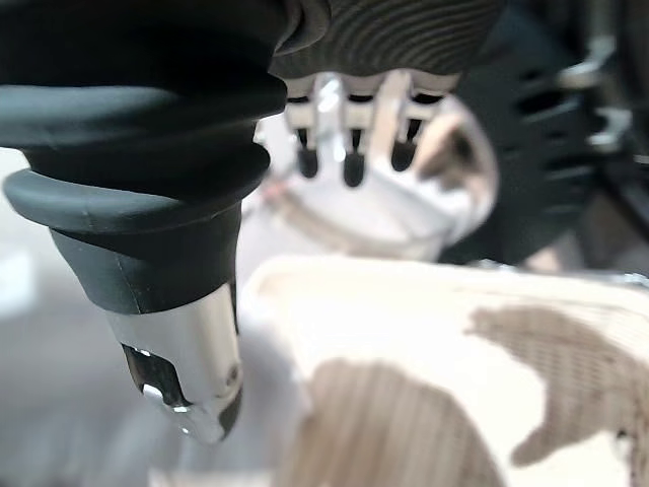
Of the spot at pixel (261, 172) and the spot at pixel (594, 69), which one is farther from the camera? Use a full sentence. Answer: Between the spot at pixel (594, 69) and the spot at pixel (261, 172), the greater distance from the camera belongs to the spot at pixel (594, 69).
What's the camera depth reading for the spot at pixel (536, 131)? Use a full sentence. Answer: The z-distance from the camera to the spot at pixel (536, 131) is 28.6 centimeters.
Quick check: how far is the spot at pixel (597, 44) from the spot at pixel (334, 62)? Use a full sentence. Answer: A straight line from the spot at pixel (597, 44) to the spot at pixel (334, 62) would be 25.5 centimeters long.
Which one is more in the foreground, the spot at pixel (334, 62) or the spot at pixel (597, 44)? Use a full sentence. Answer: Between the spot at pixel (334, 62) and the spot at pixel (597, 44), the one that comes first in depth is the spot at pixel (334, 62).
Identify the one closer to the camera: the spot at pixel (355, 461) or the spot at pixel (218, 293). Use a full sentence. Answer: Between the spot at pixel (355, 461) and the spot at pixel (218, 293), the one more in the foreground is the spot at pixel (218, 293).
How far would I have to move to get from the spot at pixel (218, 293) to the spot at pixel (355, 461) in a straight line? Use a full sentence. Answer: The Euclidean distance from the spot at pixel (218, 293) to the spot at pixel (355, 461) measures 25.1 centimeters.
